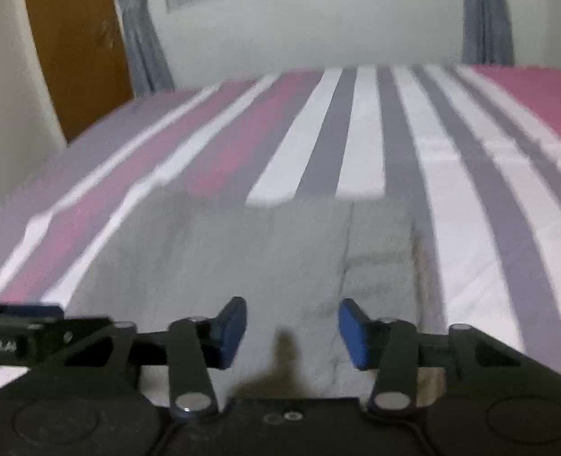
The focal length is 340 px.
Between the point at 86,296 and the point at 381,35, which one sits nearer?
the point at 86,296

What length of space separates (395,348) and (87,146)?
3.197 feet

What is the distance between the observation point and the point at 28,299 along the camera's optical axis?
0.328m

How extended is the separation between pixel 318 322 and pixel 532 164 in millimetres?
376

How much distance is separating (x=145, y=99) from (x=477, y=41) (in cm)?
156.9

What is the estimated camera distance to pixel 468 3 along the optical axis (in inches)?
47.90

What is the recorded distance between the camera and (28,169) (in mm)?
2053

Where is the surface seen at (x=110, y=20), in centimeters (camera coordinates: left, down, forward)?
(109.9, -131.5, 165.1)

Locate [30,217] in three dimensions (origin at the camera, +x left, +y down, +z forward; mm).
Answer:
(486, -21, 521)

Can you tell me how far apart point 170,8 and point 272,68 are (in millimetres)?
751

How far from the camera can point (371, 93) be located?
2.276ft

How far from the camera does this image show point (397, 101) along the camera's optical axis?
619 mm

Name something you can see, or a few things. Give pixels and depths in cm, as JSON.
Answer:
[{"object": "bed", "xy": [506, 236], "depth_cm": 26.9}]

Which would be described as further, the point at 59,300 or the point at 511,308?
the point at 59,300

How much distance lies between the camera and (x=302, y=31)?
5.175 ft

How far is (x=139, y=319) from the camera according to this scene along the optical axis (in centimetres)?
24.0

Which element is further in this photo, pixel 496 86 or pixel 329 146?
pixel 496 86

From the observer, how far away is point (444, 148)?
0.425 m
